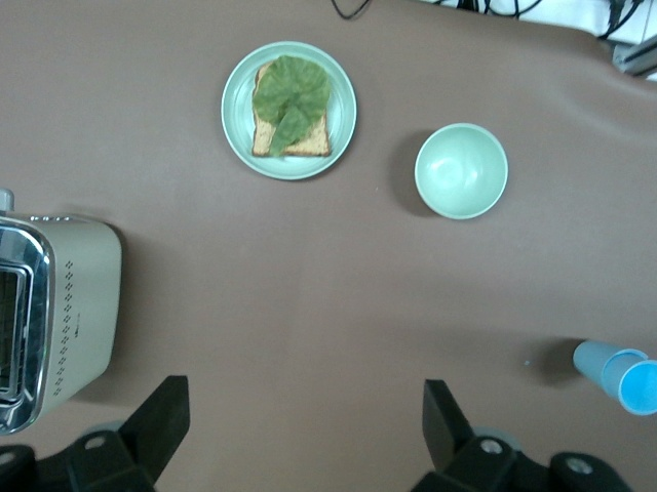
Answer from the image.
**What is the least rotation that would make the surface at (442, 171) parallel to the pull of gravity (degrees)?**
approximately 86°

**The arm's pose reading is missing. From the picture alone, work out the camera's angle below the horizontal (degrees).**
approximately 86°

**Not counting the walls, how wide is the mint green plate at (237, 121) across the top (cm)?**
approximately 18.9 centimetres

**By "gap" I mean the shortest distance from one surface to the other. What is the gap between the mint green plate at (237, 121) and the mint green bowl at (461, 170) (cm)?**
approximately 10.1 centimetres

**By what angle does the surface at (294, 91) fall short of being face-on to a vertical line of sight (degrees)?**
approximately 4°

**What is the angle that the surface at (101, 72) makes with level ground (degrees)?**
approximately 0°

